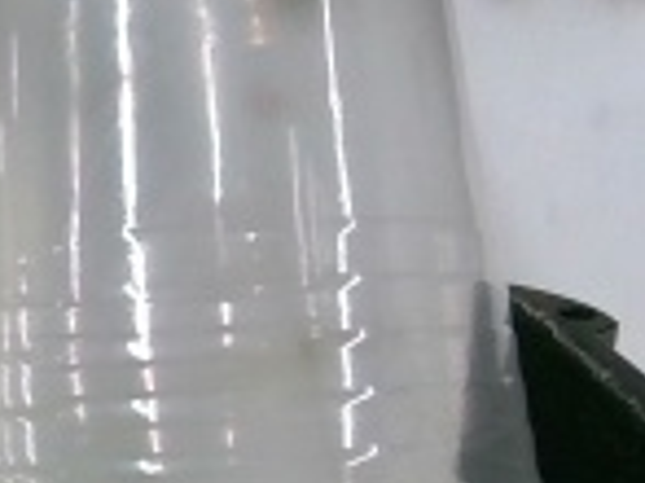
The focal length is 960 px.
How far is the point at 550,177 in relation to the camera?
0.314m

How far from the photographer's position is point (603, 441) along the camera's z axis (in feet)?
0.277

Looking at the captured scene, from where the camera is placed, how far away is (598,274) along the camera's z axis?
0.962 ft

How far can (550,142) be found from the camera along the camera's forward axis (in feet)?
1.064

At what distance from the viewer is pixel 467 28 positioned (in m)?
0.353

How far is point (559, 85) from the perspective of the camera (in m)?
0.341
